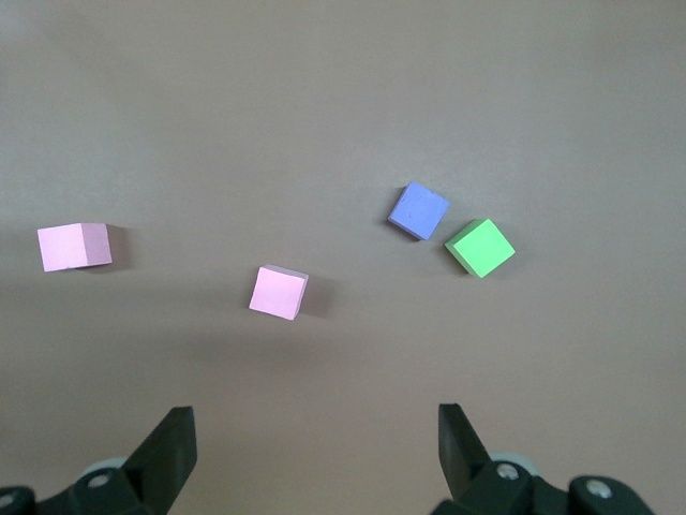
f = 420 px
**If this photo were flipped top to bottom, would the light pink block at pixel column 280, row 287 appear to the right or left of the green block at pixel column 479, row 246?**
Left.

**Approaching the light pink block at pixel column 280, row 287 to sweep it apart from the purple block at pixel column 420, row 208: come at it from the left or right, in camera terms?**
Right.

